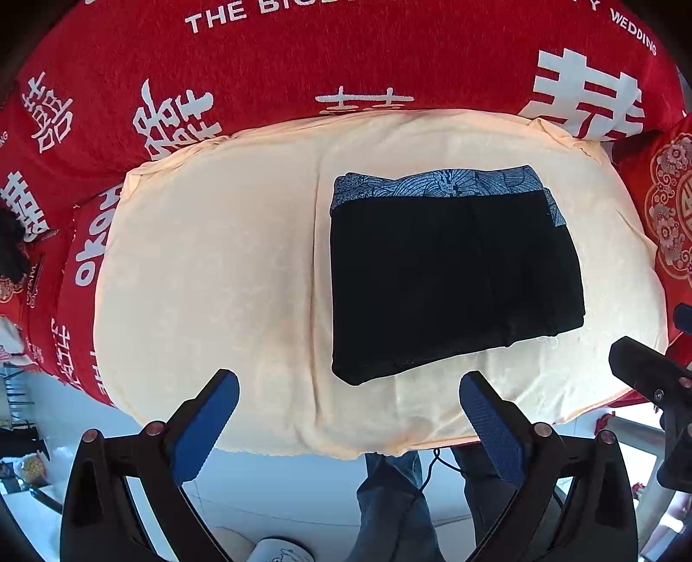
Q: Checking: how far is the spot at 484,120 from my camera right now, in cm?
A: 34.5cm
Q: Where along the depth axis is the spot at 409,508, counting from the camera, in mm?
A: 371mm
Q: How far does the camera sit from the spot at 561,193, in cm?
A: 30.9cm
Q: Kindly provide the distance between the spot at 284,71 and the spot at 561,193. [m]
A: 0.489m
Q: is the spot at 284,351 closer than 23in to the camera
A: yes
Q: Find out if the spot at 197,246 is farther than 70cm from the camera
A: no
